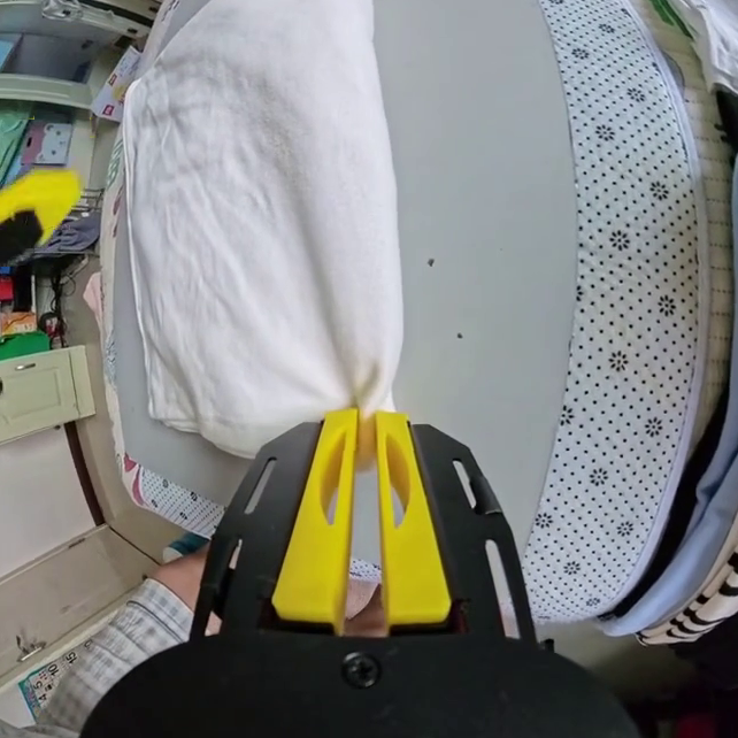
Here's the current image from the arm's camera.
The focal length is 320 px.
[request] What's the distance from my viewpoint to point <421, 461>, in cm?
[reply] 9 cm.
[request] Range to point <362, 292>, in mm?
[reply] 141 mm.
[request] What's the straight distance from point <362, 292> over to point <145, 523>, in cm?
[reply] 187 cm.
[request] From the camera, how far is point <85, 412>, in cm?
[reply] 127 cm.
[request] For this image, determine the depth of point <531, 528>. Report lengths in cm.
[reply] 15 cm.
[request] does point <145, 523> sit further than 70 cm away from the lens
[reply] Yes.
